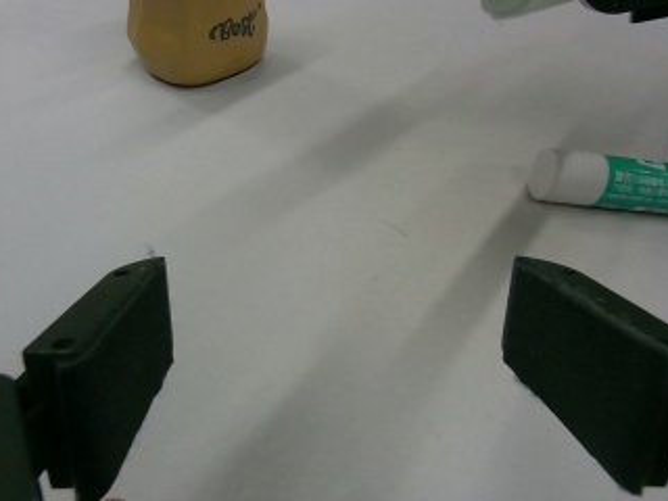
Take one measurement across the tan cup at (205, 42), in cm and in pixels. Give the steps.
True span: about 7.6 cm
Edges: (132, 42), (264, 42)
Apparent span = 264 - 132 = 132 px
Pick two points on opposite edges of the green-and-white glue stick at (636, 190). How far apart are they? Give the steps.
True span: about 2.4 cm
Edges: (634, 209), (640, 160)
Apparent span = sqrt((640 - 634)^2 + (209 - 160)^2) = 49 px
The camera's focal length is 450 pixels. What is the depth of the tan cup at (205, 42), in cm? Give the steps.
Distance = focal length * true span / apparent span = 450 * 7.6 / 132 = 25.9 cm
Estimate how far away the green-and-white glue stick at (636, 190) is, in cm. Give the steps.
Distance = focal length * true span / apparent span = 450 * 2.4 / 49 = 22.0 cm
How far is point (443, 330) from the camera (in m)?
0.173
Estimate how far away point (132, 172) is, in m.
0.217
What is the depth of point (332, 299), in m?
0.178
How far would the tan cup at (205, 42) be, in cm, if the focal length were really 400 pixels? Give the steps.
Distance = focal length * true span / apparent span = 400 * 7.6 / 132 = 23.0 cm
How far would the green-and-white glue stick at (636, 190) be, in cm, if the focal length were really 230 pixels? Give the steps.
Distance = focal length * true span / apparent span = 230 * 2.4 / 49 = 11.3 cm
